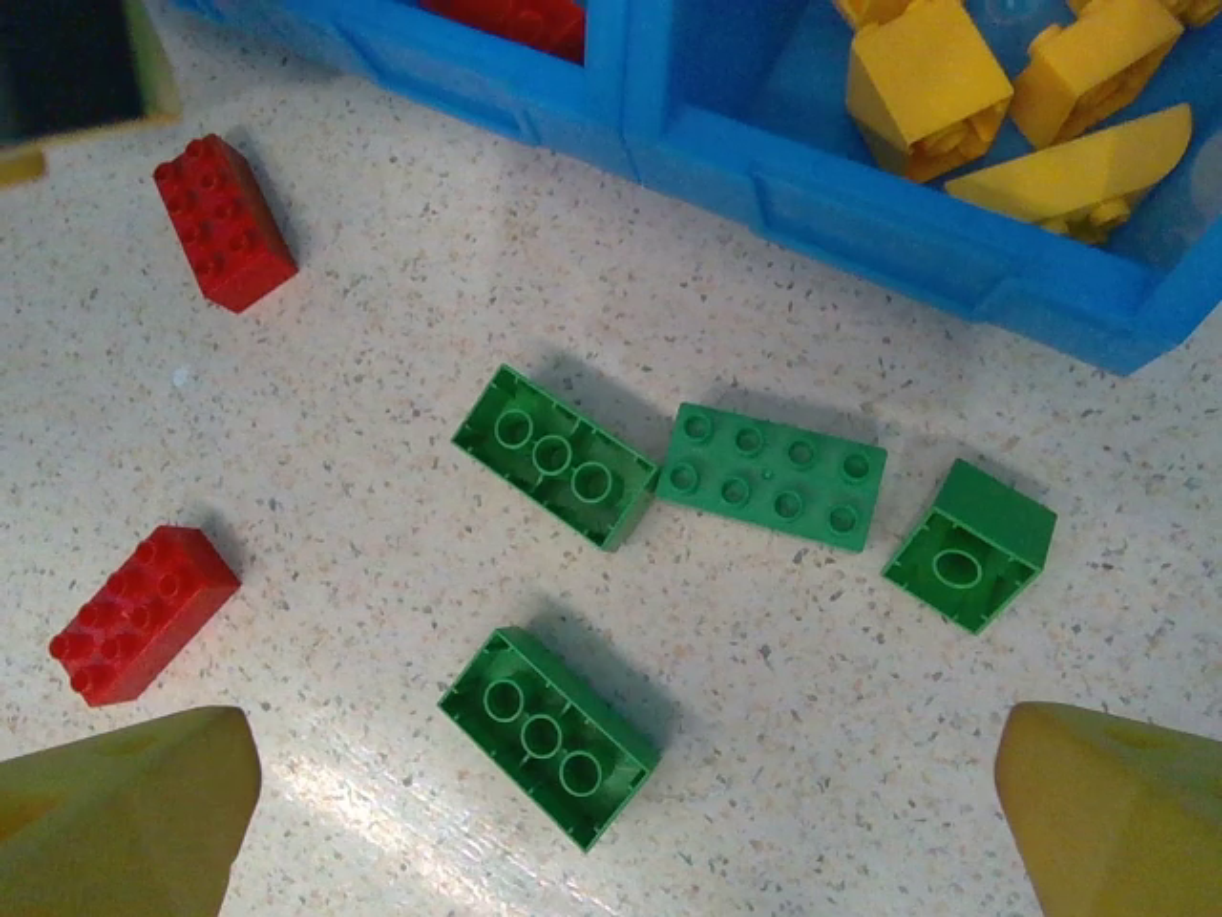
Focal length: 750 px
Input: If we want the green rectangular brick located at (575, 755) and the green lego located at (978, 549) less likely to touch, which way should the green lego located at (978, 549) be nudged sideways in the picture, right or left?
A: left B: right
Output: B: right
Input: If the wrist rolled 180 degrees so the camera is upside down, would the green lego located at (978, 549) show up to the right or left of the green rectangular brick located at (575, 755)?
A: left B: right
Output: A: left
